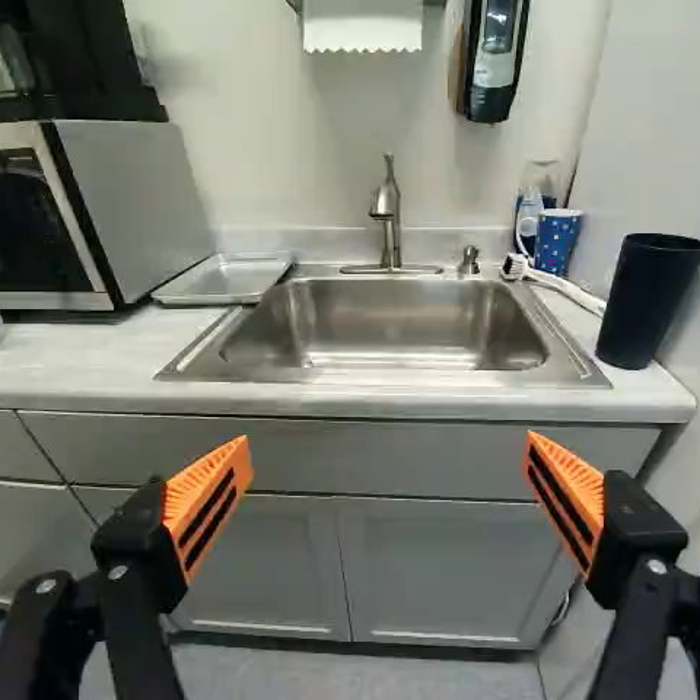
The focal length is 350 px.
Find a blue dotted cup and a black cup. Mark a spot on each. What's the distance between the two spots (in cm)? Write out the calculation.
Blue dotted cup: pixel (556, 242), depth ≈ 76.4 cm
Black cup: pixel (649, 299), depth ≈ 43.8 cm
Offset in the image plane ≈ 18.9 cm
Depth offset = 76.4 - 43.8 = 32.6 cm
Straight-line distance = √(offset in the image plane² + depth offset²) = √(18.9² + 32.6²) = 37.7 cm
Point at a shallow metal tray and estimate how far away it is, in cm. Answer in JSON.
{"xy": [226, 277], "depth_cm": 85.4}
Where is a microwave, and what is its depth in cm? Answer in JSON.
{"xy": [123, 206], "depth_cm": 63.4}
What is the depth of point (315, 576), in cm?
75.3
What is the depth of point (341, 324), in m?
0.908
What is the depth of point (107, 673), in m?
0.840
